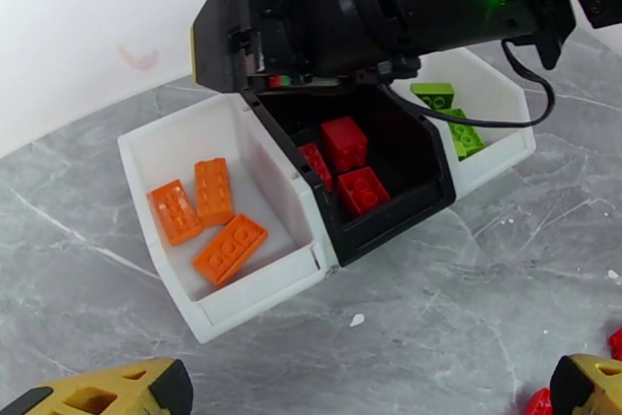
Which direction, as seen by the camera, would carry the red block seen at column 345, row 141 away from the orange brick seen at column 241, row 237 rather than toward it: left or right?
Right.
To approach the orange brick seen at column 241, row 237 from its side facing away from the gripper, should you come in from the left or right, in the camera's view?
Left.
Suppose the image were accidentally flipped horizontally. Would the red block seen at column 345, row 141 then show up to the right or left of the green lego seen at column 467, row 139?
Right.
